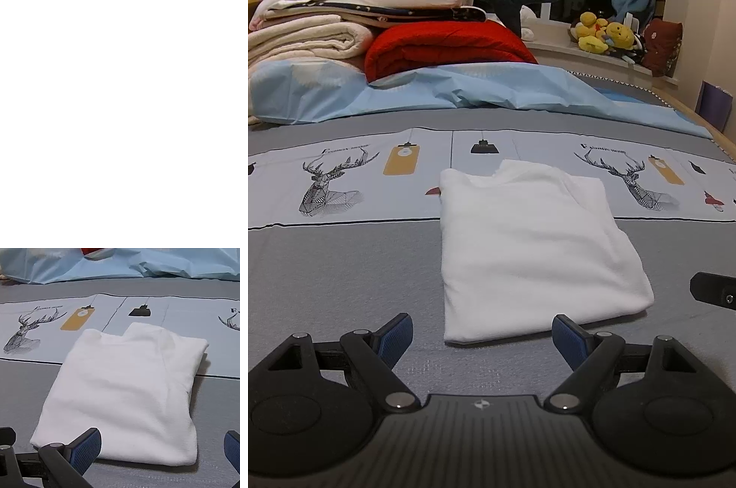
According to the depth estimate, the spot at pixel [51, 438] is 32.4 centimeters from the camera.
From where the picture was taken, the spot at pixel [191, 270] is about 73.8 centimeters away.
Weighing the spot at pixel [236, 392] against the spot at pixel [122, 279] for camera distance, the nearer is the spot at pixel [236, 392].
